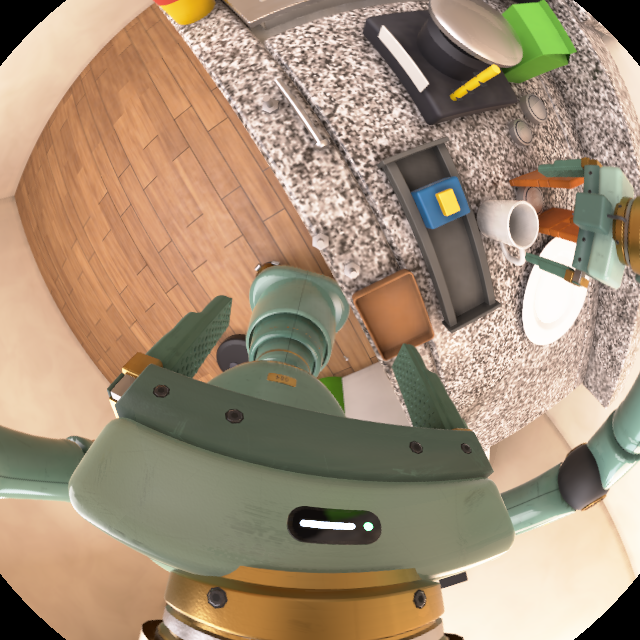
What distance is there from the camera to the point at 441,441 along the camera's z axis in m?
0.064

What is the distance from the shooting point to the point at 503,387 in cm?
47.7

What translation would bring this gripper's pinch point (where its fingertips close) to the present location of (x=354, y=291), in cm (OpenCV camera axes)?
(5.6, -5.4, 22.9)

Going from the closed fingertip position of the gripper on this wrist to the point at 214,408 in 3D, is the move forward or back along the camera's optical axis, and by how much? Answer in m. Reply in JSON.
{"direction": "back", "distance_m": 0.098}

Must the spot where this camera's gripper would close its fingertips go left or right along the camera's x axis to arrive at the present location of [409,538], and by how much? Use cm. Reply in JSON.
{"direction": "right", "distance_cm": 2.0}

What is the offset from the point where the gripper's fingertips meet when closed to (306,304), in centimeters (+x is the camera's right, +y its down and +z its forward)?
(-4.5, -6.2, 69.2)

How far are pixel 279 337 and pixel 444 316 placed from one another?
1.641 ft

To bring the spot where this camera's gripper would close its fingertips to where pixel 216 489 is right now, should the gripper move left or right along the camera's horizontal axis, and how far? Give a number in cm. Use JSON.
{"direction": "left", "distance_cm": 1.8}

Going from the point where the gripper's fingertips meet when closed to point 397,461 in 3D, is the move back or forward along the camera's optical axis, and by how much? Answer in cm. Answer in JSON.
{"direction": "back", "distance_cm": 9.8}

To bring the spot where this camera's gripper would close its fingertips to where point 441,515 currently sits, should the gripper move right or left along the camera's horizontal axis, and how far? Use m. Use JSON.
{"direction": "right", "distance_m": 0.030}

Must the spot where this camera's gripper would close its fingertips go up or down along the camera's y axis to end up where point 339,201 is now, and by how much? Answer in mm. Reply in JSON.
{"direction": "up", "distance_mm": 178}

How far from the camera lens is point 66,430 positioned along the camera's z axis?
108.7 cm

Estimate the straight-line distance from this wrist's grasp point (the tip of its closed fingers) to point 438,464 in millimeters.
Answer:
108

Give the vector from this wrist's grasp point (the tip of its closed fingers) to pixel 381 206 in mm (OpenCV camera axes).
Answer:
(91, -173, 171)

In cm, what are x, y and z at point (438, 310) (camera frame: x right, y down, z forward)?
(20.5, -1.6, 39.2)

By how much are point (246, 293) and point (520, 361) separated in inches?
50.61

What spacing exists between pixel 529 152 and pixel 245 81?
0.492 meters

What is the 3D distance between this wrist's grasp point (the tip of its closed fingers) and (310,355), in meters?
0.623

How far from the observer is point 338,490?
44 mm

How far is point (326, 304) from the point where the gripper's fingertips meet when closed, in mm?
794
